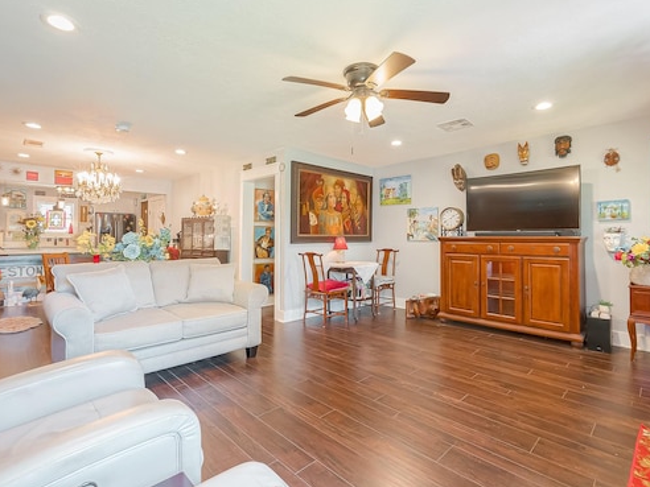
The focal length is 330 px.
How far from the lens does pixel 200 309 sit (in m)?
3.20

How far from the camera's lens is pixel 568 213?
3761 millimetres

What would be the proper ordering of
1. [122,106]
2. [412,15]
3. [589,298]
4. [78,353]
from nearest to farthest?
[412,15] < [78,353] < [122,106] < [589,298]

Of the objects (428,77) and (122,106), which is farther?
(122,106)

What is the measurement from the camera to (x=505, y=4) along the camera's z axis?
5.88 ft

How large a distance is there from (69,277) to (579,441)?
3.86 metres

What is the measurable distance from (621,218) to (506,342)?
189cm

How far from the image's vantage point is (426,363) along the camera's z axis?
317 centimetres

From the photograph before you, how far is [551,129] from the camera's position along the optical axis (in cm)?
393

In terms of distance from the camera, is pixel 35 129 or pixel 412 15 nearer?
pixel 412 15

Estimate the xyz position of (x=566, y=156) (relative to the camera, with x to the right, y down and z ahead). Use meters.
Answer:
(2.96, -1.08, 4.00)

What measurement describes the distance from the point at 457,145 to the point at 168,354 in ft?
14.3

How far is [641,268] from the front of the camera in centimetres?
318

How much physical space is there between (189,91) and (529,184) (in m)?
3.97

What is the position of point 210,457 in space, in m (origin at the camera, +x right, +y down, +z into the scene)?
(-0.63, 1.17, 1.86)

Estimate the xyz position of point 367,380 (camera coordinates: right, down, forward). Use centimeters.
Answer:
(36, 115, 283)

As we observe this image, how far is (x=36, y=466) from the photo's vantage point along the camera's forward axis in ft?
2.74

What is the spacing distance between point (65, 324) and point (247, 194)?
3.62 m

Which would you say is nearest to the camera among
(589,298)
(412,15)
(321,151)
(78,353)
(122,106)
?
(412,15)

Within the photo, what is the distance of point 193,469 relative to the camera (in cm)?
114

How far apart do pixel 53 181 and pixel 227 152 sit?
3.95m

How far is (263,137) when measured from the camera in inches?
170

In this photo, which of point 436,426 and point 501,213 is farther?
point 501,213
